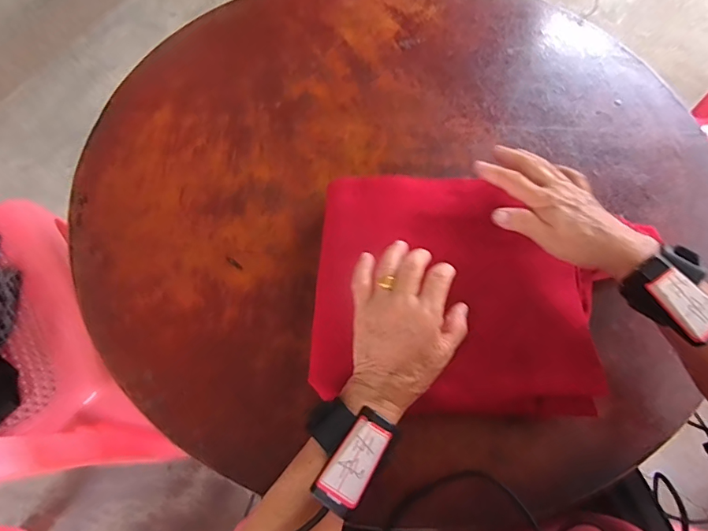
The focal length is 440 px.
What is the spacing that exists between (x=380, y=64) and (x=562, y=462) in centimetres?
55.2

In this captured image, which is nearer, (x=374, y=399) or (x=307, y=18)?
(x=374, y=399)

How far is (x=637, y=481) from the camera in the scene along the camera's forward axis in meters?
0.458

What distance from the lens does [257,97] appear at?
0.612 metres

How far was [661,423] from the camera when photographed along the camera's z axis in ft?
1.404

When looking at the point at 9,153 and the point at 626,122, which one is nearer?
the point at 626,122

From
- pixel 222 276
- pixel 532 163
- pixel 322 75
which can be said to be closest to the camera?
pixel 532 163

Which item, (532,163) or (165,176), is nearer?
(532,163)

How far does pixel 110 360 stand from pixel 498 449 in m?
0.389

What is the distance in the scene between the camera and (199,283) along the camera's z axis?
49.2 cm

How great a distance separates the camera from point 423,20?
0.686 meters

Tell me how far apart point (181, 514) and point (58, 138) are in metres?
1.051

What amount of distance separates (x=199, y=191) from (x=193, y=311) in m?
0.156

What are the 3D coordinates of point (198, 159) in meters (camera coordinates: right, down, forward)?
(-0.198, -0.135, 0.562)

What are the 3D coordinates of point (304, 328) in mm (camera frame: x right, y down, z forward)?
(-53, 67, 474)

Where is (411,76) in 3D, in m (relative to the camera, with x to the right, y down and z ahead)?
(0.083, -0.271, 0.633)

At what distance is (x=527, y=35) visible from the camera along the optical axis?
2.202 ft

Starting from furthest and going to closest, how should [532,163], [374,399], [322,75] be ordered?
[322,75] → [532,163] → [374,399]

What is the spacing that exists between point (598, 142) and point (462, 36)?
0.257 metres

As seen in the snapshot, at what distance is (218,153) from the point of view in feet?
1.860

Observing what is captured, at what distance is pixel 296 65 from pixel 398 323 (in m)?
0.454

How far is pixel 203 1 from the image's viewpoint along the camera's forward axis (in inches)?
56.71

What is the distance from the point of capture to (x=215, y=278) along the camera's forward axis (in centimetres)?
49.4
